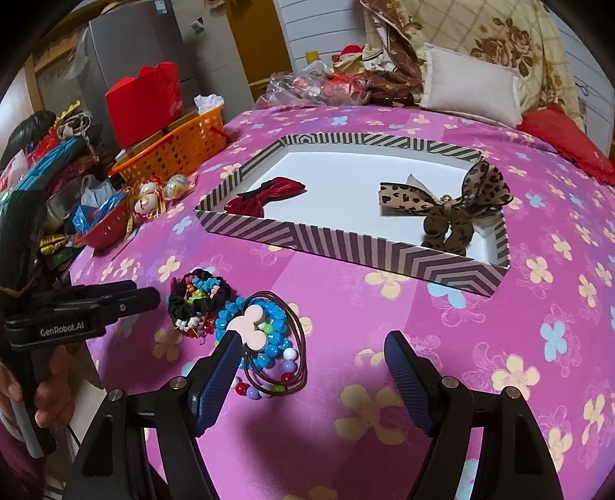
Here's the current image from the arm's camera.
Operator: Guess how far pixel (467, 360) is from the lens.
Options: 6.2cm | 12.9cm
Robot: 12.9cm
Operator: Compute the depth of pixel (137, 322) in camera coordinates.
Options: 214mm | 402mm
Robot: 214mm
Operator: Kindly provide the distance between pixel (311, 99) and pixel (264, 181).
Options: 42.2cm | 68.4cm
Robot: 68.4cm
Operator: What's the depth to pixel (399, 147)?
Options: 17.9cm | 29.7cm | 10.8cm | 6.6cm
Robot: 29.7cm
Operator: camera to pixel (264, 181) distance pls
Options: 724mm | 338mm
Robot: 338mm
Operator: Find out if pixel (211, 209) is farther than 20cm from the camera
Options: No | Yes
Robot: Yes
